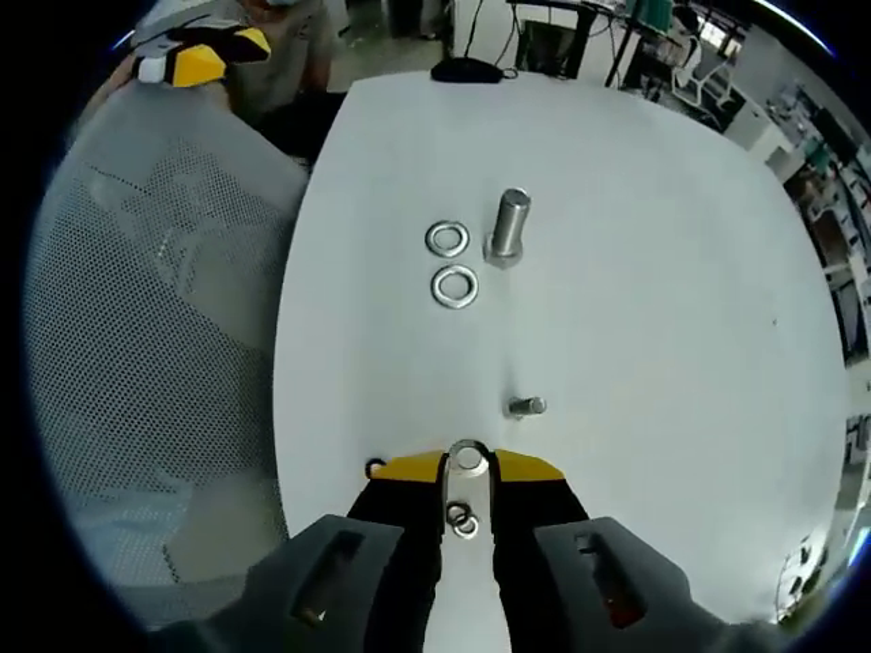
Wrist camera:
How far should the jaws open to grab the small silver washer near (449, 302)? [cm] About 3 cm across.
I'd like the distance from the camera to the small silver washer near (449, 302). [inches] Somewhere near 9 in.
